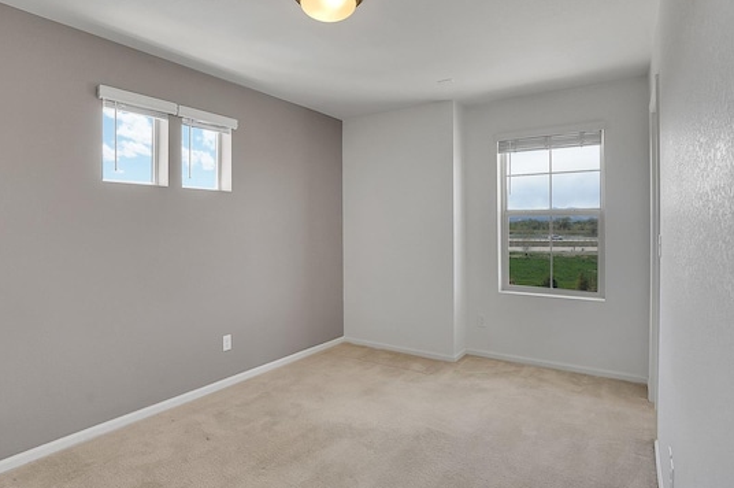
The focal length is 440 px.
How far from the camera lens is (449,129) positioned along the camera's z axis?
173 inches

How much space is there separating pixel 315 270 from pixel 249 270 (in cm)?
93

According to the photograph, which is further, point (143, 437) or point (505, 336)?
point (505, 336)

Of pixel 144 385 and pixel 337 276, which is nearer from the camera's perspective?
pixel 144 385

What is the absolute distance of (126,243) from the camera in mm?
3034

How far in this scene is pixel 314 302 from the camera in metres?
4.76

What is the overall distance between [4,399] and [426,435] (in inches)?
97.4

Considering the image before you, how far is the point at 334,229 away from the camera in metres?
5.05

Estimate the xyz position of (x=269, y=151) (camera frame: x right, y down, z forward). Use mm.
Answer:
(-934, -882, 4159)

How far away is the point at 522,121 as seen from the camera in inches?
169

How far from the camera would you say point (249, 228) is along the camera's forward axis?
13.1 feet

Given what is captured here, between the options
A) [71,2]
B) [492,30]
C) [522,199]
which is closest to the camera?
[71,2]

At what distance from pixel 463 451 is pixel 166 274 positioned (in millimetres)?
2393

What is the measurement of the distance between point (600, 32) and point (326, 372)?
11.2 ft

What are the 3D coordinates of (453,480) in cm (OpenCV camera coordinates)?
(46, 124, 240)

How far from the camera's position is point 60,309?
8.84 feet

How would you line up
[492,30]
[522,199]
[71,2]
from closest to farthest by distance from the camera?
1. [71,2]
2. [492,30]
3. [522,199]

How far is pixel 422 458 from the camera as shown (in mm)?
2610

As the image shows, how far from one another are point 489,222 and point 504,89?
1.28 meters

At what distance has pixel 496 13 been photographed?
2.58 metres

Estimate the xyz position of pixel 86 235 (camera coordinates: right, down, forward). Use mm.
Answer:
(-1807, -59, 2808)

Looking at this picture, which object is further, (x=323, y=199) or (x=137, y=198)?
(x=323, y=199)

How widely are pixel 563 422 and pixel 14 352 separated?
344cm
